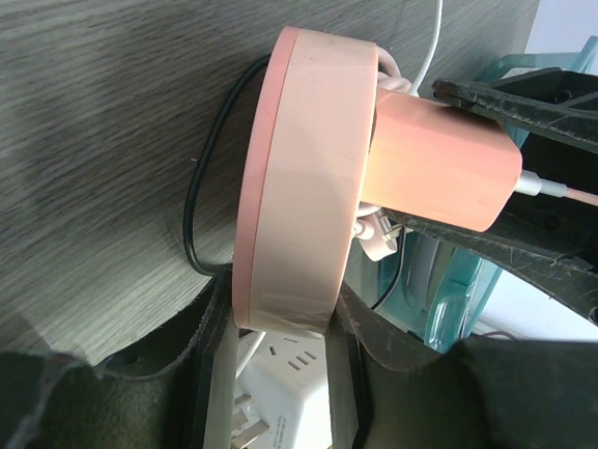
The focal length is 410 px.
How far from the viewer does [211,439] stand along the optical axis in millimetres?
89

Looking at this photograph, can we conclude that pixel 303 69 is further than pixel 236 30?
No

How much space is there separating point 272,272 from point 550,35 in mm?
643

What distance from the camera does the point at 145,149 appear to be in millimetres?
129

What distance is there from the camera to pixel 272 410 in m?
0.191

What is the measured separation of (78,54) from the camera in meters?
0.102

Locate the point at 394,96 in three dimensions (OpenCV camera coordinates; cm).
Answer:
(2.8, -3.7, 11.9)

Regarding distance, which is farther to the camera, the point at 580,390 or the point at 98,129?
the point at 98,129

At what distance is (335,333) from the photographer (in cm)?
10.5

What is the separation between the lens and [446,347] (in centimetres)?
33.5

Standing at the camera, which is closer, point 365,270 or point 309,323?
point 309,323

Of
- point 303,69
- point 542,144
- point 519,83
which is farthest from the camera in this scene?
point 542,144

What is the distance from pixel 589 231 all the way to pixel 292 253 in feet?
0.425

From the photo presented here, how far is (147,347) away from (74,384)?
0.041 meters

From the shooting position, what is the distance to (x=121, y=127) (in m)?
0.119

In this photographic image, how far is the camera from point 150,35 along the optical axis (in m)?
0.116

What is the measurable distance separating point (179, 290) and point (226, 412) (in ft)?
0.219

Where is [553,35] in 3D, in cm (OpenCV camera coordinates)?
(35.0, -25.9, 56.3)

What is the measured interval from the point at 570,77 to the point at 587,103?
0.027 m

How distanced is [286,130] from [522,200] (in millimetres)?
130

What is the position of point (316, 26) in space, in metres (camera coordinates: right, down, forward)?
(0.008, -0.086, 0.176)

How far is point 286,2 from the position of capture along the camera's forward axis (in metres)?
0.156

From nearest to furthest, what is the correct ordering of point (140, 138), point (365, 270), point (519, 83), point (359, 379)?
point (359, 379), point (140, 138), point (519, 83), point (365, 270)
